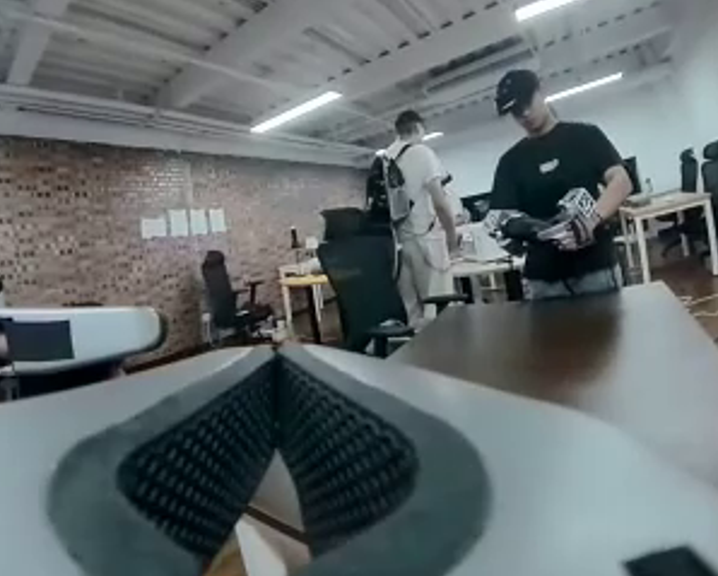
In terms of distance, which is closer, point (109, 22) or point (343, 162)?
point (109, 22)

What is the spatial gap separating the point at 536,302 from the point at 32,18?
2.870m

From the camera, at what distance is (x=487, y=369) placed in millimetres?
896

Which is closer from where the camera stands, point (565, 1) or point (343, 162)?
point (565, 1)

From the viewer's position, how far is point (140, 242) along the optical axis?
3.355 meters

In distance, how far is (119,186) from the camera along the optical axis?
10.172ft

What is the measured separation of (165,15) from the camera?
1.961 metres

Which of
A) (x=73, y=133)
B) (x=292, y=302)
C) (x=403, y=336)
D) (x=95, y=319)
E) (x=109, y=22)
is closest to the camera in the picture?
(x=95, y=319)

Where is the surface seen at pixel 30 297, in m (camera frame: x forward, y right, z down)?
(2.439, -2.767, 0.287)

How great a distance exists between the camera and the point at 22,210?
2.318 m

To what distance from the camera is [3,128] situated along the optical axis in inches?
79.41

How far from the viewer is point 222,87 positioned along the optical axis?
337.3 cm

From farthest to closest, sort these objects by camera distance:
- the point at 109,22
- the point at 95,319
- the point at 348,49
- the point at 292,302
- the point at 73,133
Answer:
the point at 292,302 → the point at 348,49 → the point at 73,133 → the point at 109,22 → the point at 95,319

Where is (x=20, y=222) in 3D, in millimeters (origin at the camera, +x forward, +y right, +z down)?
(2310, -2898, -363)

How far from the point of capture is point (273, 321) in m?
4.501

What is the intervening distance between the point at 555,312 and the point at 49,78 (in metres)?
4.192

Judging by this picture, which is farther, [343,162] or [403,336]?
[343,162]

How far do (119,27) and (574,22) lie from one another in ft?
15.679

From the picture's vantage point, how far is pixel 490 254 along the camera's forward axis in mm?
2514

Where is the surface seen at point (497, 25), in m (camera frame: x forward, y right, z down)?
(2.847, 1.448, -2.328)

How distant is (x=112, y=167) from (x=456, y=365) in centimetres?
367.0

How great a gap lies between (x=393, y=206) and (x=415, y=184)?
0.190m

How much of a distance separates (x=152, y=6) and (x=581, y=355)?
10.069 feet
